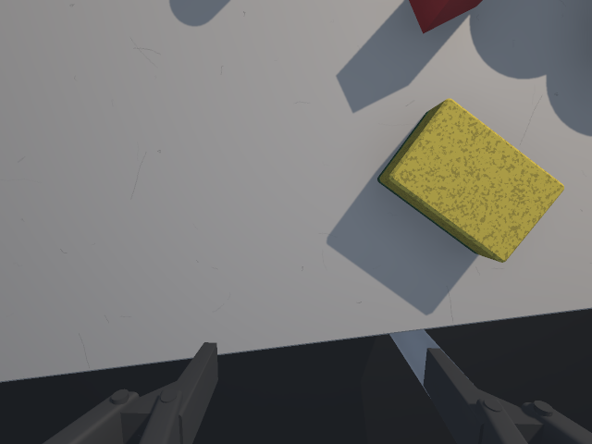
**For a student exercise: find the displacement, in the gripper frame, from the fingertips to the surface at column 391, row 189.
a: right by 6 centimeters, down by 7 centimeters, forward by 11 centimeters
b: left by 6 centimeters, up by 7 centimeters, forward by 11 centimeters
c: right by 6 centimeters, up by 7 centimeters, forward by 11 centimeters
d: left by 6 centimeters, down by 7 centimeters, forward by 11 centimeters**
c

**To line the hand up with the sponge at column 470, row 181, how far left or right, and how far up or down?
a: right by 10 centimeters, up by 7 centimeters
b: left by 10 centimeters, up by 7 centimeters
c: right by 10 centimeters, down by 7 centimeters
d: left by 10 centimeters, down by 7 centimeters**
a

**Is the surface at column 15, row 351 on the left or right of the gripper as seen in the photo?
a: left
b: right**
a

